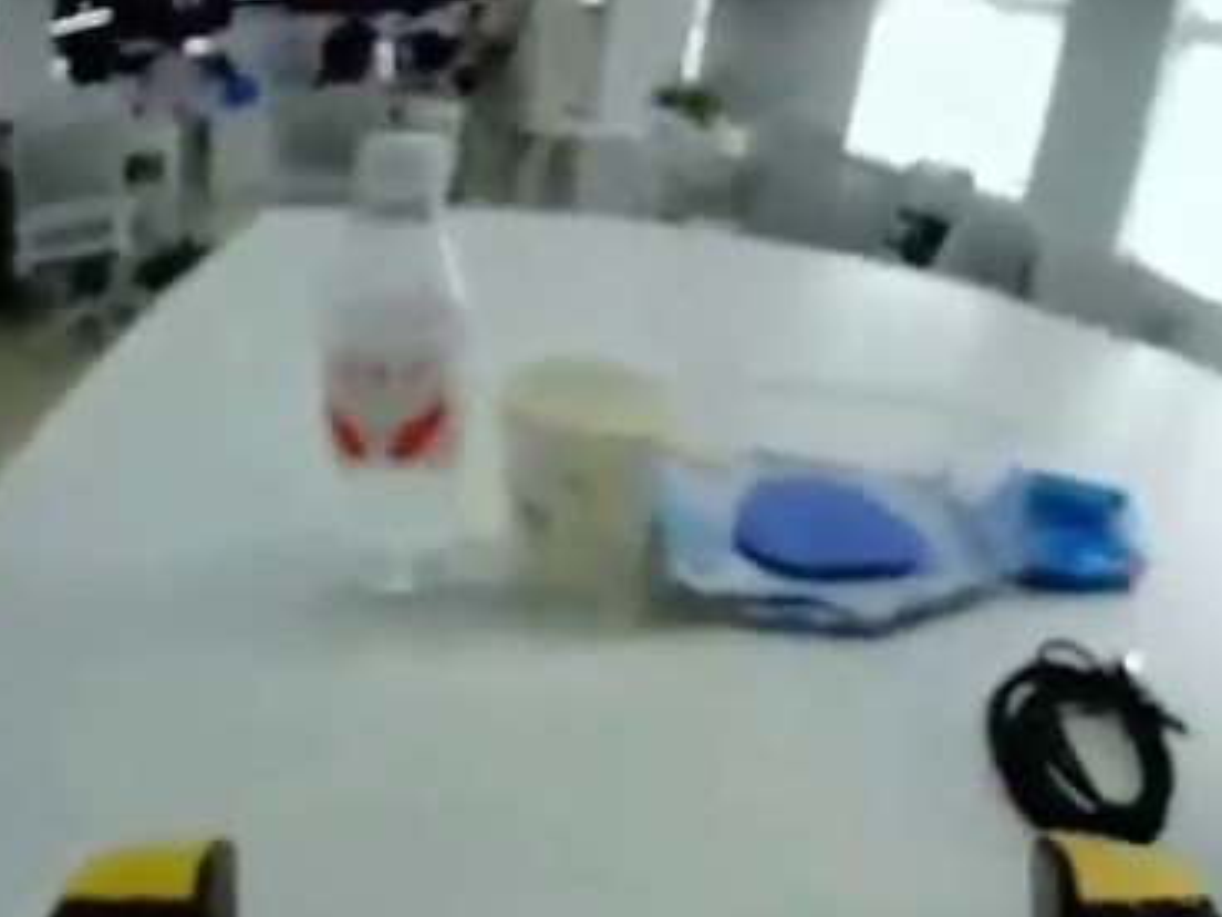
Operator: To grab the blue disc at 808,526 from the side while staying clear of the bottle at 393,294, approach from its right or left side, camera's view?
Robot: Right.
Operator: Sliding the bottle at 393,294 straight sideways out of the frame, which way is the shorter trip, left or right?
Robot: Left.
Operator: Reading this image like a line of Arabic text, which would you reach first, the blue disc at 808,526 or the white paper cup at 586,423?
Robot: The blue disc.
Operator: When rendering a z-buffer whose values increase with distance from the camera, which has the larger value, the bottle at 393,294 or the blue disc at 808,526?
Robot: The blue disc.
